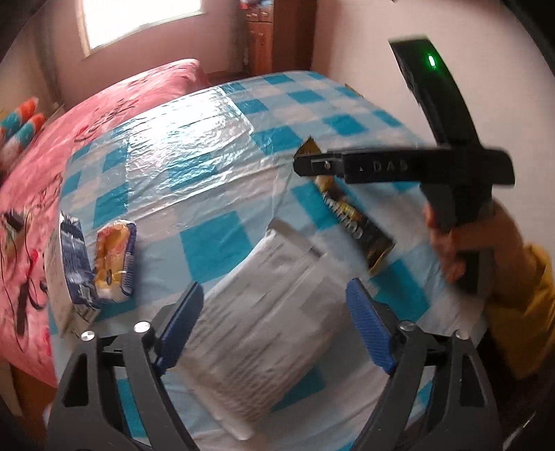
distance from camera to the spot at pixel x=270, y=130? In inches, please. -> 10.7 inches
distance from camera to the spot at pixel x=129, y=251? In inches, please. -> 6.1 inches
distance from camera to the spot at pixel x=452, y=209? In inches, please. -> 4.6 inches
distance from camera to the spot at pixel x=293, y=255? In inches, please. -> 5.8 inches
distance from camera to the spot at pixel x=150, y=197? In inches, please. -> 8.2 inches
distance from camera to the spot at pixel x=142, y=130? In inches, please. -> 11.7 inches
